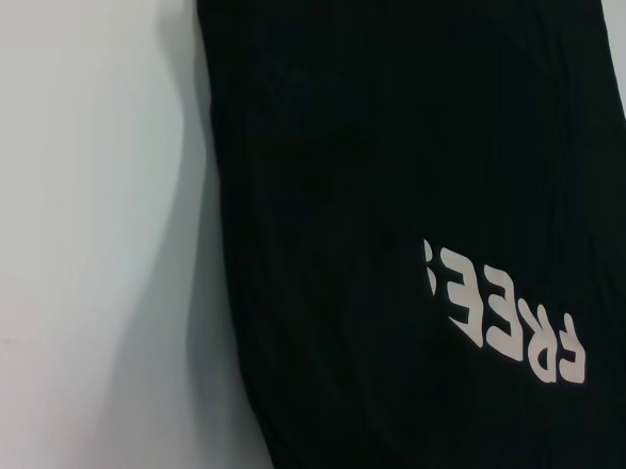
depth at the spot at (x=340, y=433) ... 255 millimeters
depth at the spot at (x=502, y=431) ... 344 millimeters
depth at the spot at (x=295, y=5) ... 321 millimeters
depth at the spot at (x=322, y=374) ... 256 millimeters
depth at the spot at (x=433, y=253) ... 351 millimeters
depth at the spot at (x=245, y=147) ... 262 millimeters
